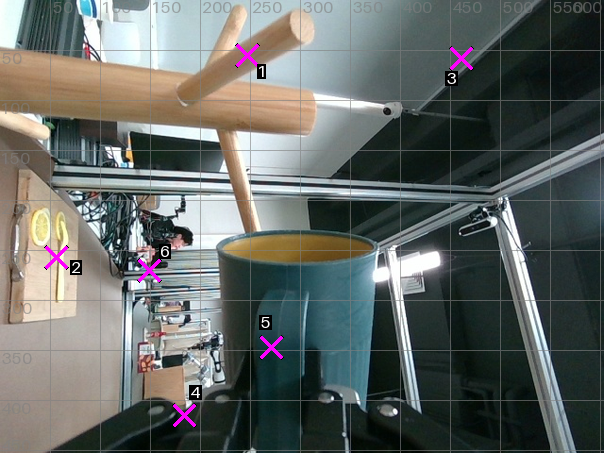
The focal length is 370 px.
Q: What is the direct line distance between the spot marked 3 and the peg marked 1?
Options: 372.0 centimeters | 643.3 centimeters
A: 372.0 centimeters
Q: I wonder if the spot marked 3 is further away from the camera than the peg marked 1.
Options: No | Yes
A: Yes
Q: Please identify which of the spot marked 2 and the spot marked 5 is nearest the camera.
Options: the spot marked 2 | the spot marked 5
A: the spot marked 5
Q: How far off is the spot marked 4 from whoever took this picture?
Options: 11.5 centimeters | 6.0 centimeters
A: 11.5 centimeters
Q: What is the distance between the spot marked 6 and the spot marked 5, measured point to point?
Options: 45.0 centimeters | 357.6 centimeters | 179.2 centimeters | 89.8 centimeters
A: 179.2 centimeters
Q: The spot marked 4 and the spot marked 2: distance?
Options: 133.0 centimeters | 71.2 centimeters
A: 71.2 centimeters
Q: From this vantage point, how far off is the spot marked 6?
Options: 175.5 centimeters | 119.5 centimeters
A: 175.5 centimeters
